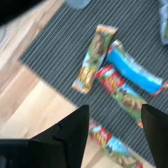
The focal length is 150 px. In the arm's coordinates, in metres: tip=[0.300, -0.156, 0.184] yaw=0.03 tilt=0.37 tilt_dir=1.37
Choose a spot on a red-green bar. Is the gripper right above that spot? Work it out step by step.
Red-green bar: pixel (122, 95)
Where the gripper would land: (99, 96)
Error right in the picture ≈ 0.042 m
Error up in the picture ≈ 0.002 m
Picture right, in the arm's axes = (cos(yaw), sin(yaw)) = (cos(0.03), sin(0.03)) = (1.000, 0.030)
Picture up, in the arm's axes = (-sin(yaw), cos(yaw)) = (-0.030, 1.000)
Move = error right × picture right + error up × picture up = 0.042 × (1.000, 0.030) + 0.002 × (-0.030, 1.000) = (0.042, 0.003) m
New position = tip + move = (0.300, -0.156) + (0.042, 0.003) = (0.342, -0.153) m
Length of the move = √(0.042² + 0.003²) = 0.042 m
Lined up (within 0.02 m)? 0.042 ≥ 0.02, so no
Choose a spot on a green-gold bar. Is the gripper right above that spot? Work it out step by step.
Green-gold bar: pixel (94, 58)
Where the gripper would land: (99, 96)
Error right in the picture ≈ -0.011 m
Error up in the picture ≈ 0.069 m
Picture right, in the arm's axes = (cos(yaw), sin(yaw)) = (cos(0.03), sin(0.03)) = (1.000, 0.030)
Picture up, in the arm's axes = (-sin(yaw), cos(yaw)) = (-0.030, 1.000)
Move = error right × picture right + error up × picture up = -0.011 × (1.000, 0.030) + 0.069 × (-0.030, 1.000) = (-0.013, 0.069) m
New position = tip + move = (0.300, -0.156) + (-0.013, 0.069) = (0.287, -0.087) m
Length of the move = √((-0.013)² + 0.069²) = 0.070 m
Lined up (within 0.02 m)? 0.070 ≥ 0.02, so no
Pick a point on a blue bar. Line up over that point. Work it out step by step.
Blue bar: pixel (136, 74)
Where the gripper would land: (99, 96)
Error right in the picture ≈ 0.067 m
Error up in the picture ≈ 0.041 m
Picture right, in the arm's axes = (cos(yaw), sin(yaw)) = (cos(0.03), sin(0.03)) = (1.000, 0.030)
Picture up, in the arm's axes = (-sin(yaw), cos(yaw)) = (-0.030, 1.000)
Move = error right × picture right + error up × picture up = 0.067 × (1.000, 0.030) + 0.041 × (-0.030, 1.000) = (0.066, 0.043) m
New position = tip + move = (0.300, -0.156) + (0.066, 0.043) = (0.366, -0.113) m
Length of the move = √(0.066² + 0.043²) = 0.079 m
Already lined up (within 0.02 m)? 0.079 ≥ 0.02, so no
